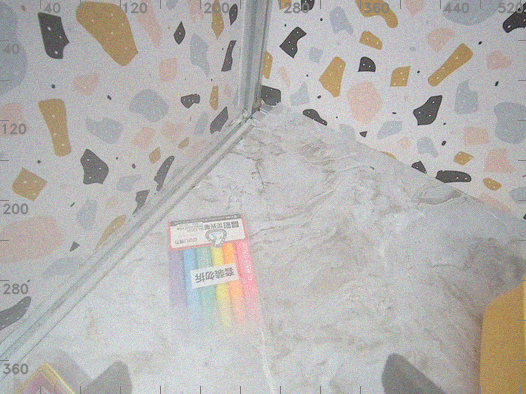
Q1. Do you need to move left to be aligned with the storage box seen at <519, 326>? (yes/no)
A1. No.

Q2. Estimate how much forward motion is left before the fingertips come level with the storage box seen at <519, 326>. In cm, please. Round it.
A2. 10cm.

